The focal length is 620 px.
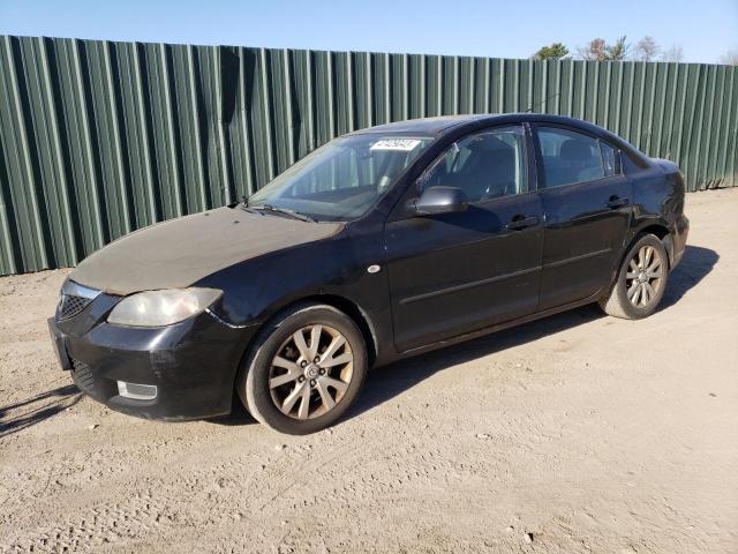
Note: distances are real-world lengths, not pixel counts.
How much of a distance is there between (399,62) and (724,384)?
21.1 feet

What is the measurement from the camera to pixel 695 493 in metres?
2.73

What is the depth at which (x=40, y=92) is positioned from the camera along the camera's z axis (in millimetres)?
6719

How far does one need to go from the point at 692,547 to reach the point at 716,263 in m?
5.26

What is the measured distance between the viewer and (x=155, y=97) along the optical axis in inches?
287

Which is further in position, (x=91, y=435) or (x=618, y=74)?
(x=618, y=74)

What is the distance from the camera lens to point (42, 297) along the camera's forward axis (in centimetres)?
610

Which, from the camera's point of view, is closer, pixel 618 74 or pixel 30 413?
pixel 30 413

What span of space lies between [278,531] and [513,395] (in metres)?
1.76

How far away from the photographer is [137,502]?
9.20 ft

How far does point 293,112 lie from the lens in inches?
320

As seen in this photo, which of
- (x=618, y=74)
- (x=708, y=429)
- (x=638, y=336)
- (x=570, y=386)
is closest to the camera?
(x=708, y=429)

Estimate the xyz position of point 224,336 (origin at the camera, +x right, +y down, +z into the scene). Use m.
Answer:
(-0.71, 0.29, 3.02)

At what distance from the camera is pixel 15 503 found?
281cm

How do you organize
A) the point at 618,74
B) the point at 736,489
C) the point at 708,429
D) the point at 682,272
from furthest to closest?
the point at 618,74
the point at 682,272
the point at 708,429
the point at 736,489

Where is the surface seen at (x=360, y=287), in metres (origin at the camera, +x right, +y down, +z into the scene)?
(-0.05, 0.06, 3.45)

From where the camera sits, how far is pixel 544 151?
4.38 meters

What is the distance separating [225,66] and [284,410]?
5599 millimetres

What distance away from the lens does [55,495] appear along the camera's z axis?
2.88m

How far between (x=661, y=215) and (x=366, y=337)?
2914 millimetres

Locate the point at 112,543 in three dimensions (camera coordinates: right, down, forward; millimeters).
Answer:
(-1053, 1091, 2537)

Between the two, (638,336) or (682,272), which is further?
(682,272)

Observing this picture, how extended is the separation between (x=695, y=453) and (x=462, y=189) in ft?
6.43
